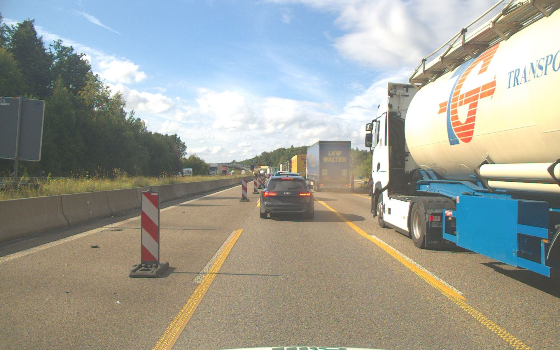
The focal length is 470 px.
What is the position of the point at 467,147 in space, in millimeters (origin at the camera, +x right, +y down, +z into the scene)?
(3066, -402, 7907)

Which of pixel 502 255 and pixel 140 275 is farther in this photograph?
pixel 140 275

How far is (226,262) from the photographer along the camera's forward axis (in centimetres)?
809

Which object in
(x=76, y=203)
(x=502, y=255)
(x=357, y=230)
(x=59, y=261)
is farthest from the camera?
(x=76, y=203)

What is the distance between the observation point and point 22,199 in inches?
456

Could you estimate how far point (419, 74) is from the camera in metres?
10.5

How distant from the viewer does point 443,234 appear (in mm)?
9296

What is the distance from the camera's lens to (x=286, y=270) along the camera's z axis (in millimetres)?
7529

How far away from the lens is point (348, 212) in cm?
1876

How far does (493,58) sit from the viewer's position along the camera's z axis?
22.7ft

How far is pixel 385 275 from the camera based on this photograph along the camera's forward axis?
283 inches

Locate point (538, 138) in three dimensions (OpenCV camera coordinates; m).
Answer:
(3.09, -0.38, 5.73)

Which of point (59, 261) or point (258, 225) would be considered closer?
point (59, 261)

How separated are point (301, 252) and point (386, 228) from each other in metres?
5.04

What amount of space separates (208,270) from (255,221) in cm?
750

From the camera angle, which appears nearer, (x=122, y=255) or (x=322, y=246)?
(x=122, y=255)

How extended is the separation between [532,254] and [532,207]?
53 centimetres

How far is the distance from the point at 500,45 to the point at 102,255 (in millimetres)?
7461

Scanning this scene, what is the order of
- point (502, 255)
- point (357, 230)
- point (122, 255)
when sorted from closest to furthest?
point (502, 255)
point (122, 255)
point (357, 230)

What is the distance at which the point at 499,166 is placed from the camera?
6659 millimetres

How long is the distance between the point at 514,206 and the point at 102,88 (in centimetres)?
7436

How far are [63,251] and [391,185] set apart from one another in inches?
337

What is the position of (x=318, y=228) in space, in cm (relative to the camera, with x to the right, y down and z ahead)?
(95, 151, 1329)
